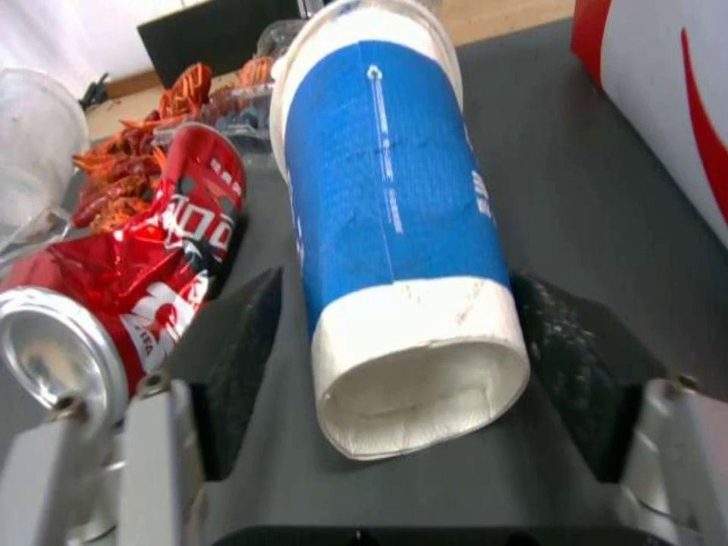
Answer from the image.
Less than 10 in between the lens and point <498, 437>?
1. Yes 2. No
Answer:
1
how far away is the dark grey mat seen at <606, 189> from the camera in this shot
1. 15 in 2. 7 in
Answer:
2
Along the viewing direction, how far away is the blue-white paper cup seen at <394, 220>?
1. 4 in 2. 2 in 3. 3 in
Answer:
1
